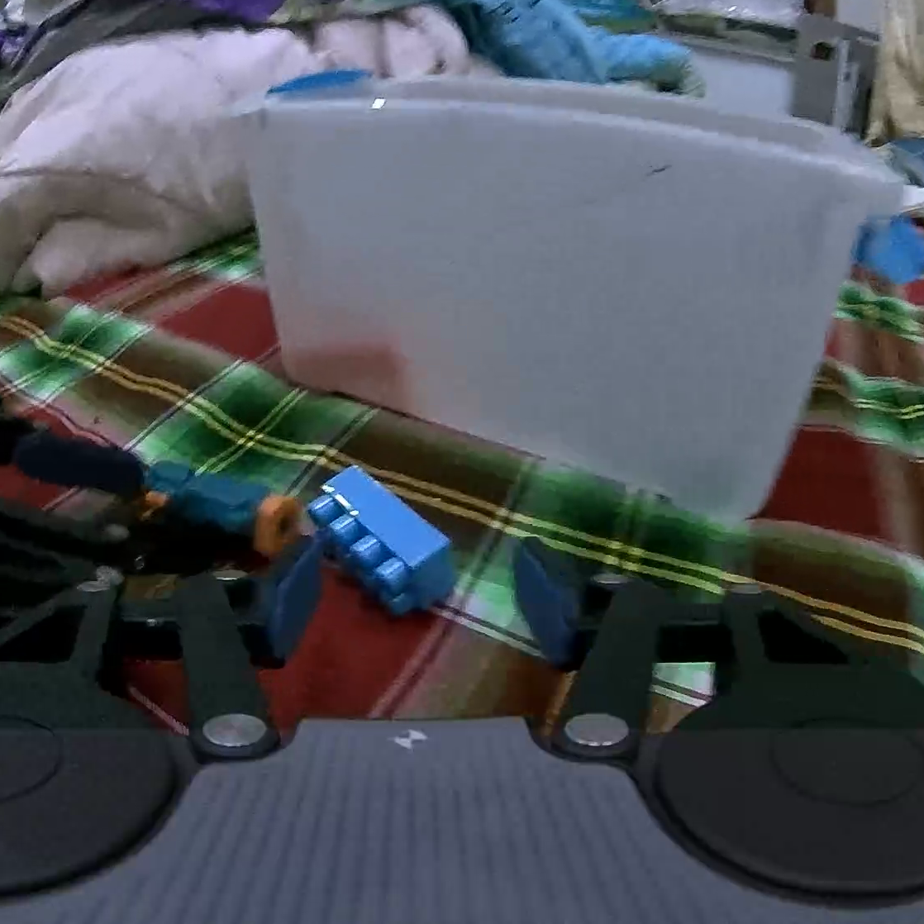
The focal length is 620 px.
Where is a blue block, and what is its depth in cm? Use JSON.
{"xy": [387, 540], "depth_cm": 17.8}
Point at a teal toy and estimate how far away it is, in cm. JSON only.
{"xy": [221, 507], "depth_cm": 19.5}
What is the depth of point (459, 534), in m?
0.212
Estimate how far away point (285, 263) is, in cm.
26.6
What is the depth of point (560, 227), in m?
0.186
